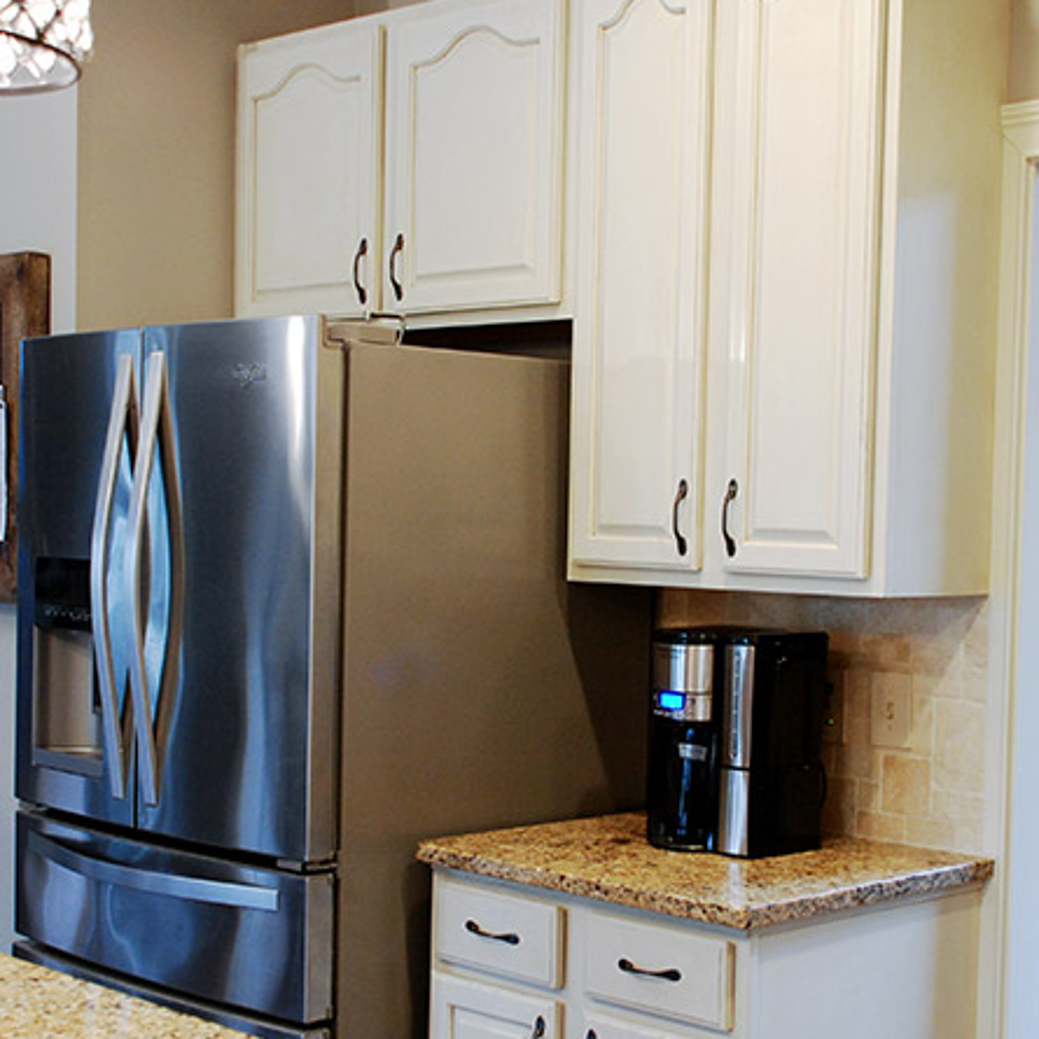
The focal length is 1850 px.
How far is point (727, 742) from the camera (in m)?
2.90
